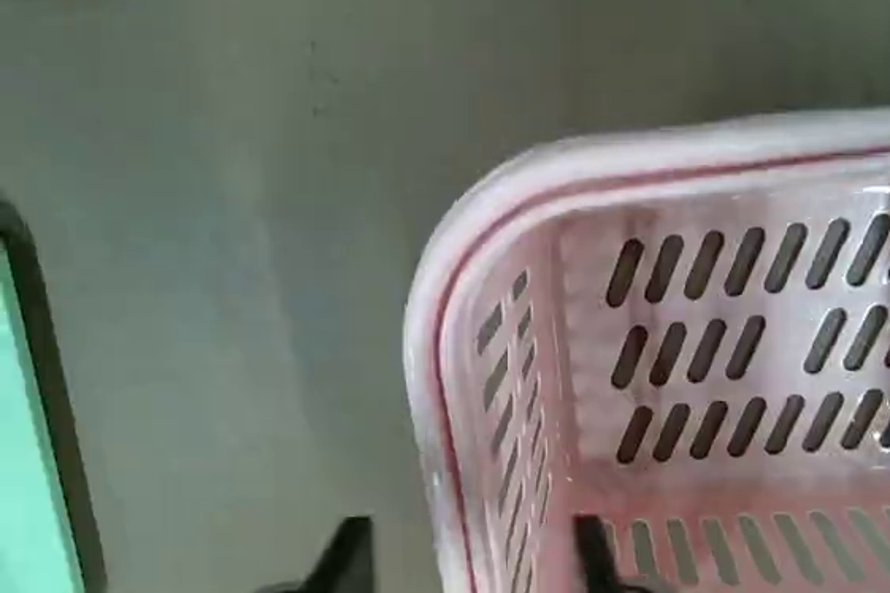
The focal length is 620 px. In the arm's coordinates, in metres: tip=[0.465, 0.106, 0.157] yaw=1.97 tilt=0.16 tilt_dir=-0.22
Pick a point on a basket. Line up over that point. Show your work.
Basket: at (724, 340)
Going straight down, the gripper lands at: (477, 532)
Offset right in the picture: about 0.095 m
Offset up in the picture: about 0.012 m
Picture right, in the arm's axes = (cos(yaw), sin(yaw)) = (cos(1.97), sin(1.97)) = (-0.389, 0.921)
Picture up, in the arm's axes = (-sin(yaw), cos(yaw)) = (-0.921, -0.389)
Move = offset right * picture right + offset up * picture up = 0.095 * (-0.389, 0.921) + 0.012 * (-0.921, -0.389) = (-0.048, 0.083) m
New position = tip + move = (0.465, 0.106) + (-0.048, 0.083) = (0.417, 0.189) m
Distance to move = sqrt((-0.048)^2 + 0.083^2) = 0.096 m
Lined up to begin with (within 0.02 m)? 0.096 >= 0.02, so no
